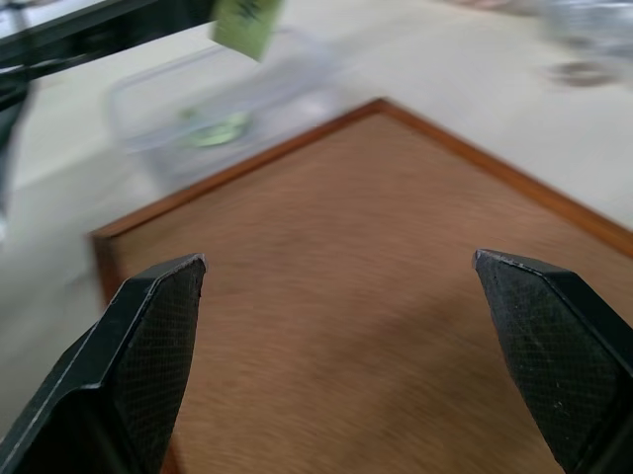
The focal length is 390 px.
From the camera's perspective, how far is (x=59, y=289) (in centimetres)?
28.0

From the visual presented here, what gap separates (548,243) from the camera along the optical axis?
8.97 inches

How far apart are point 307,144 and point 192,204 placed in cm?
11.1

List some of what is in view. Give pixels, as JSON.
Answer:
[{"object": "green note", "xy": [244, 22]}]

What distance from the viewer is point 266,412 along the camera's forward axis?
7.46 inches

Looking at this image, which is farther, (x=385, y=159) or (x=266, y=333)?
(x=385, y=159)

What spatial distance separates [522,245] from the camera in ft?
0.755

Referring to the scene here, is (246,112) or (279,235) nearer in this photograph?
(279,235)

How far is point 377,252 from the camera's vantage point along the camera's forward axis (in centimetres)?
24.6

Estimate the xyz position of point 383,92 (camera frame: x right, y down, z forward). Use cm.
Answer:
(7.4, -14.9, 40.1)

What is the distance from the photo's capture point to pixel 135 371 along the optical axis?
0.203 feet

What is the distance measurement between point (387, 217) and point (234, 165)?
0.145m

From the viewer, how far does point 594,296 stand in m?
0.068

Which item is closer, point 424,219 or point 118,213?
point 424,219

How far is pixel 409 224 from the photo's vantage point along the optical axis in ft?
0.844

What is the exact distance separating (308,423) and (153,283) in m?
0.139

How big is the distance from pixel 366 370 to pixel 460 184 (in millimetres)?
152

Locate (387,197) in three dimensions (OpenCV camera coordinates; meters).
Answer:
(0.054, -0.028, 0.279)
